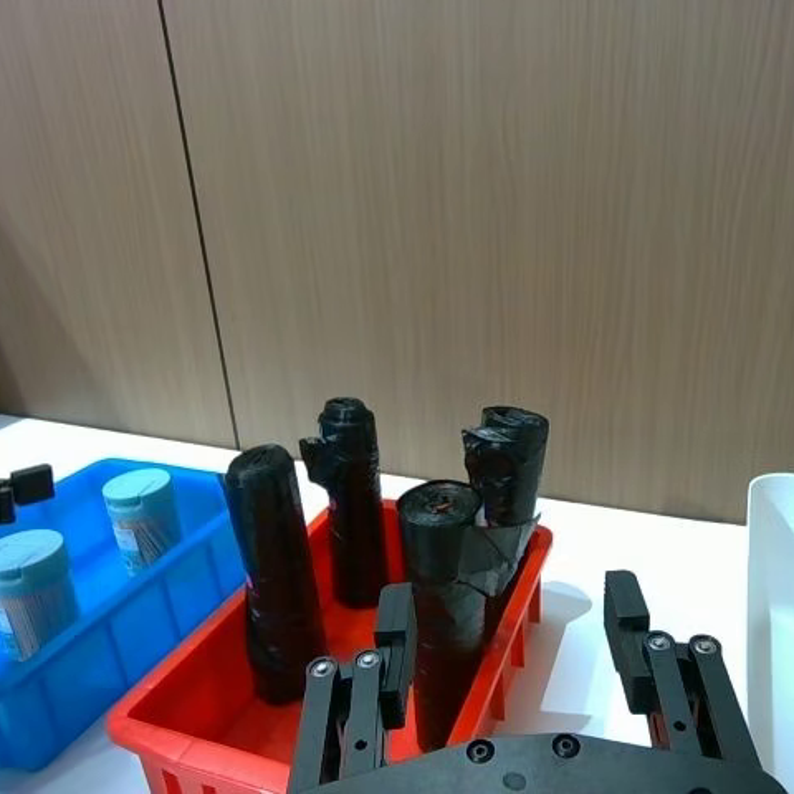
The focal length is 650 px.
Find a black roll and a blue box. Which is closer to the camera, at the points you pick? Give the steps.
Black roll: pixel (286, 637), depth ≈ 39.0 cm
Blue box: pixel (28, 707), depth ≈ 35.1 cm
Compare the depths: 35.1 < 39.0
Closer to the camera: blue box
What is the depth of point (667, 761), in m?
0.10
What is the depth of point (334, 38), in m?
0.56
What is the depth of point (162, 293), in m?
0.71
